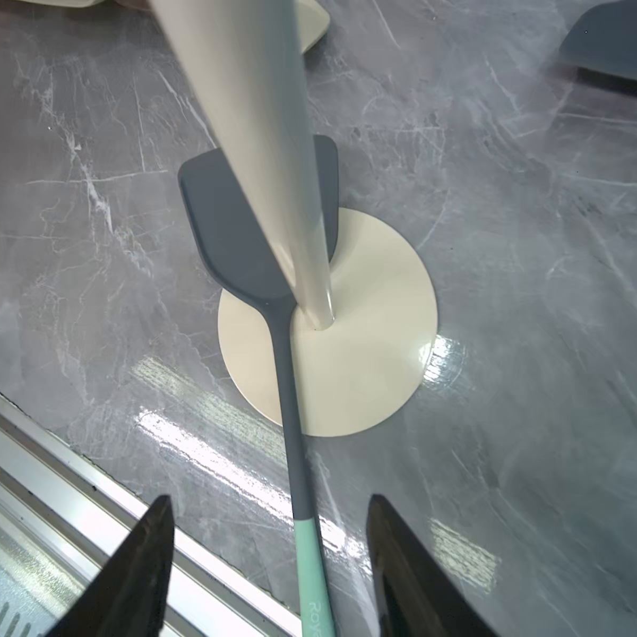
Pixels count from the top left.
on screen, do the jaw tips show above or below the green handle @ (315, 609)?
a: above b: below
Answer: a
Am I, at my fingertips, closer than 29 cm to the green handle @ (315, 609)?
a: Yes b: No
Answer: a
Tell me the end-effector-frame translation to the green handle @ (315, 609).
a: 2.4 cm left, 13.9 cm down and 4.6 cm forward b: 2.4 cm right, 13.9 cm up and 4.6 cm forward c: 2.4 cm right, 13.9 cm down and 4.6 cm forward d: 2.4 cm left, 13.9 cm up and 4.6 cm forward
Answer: c
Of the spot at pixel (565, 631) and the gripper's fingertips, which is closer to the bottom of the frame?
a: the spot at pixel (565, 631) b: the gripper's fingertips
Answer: a
